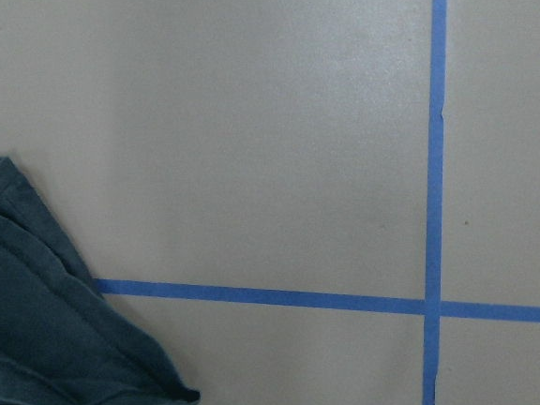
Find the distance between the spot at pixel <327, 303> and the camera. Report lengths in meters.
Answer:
0.289
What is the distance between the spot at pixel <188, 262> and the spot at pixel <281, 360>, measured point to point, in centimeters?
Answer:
9.0
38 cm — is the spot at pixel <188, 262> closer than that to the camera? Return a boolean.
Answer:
True
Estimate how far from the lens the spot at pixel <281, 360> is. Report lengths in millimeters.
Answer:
286
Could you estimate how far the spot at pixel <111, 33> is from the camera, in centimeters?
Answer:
32.0
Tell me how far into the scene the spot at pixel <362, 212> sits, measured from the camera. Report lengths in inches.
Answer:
11.6
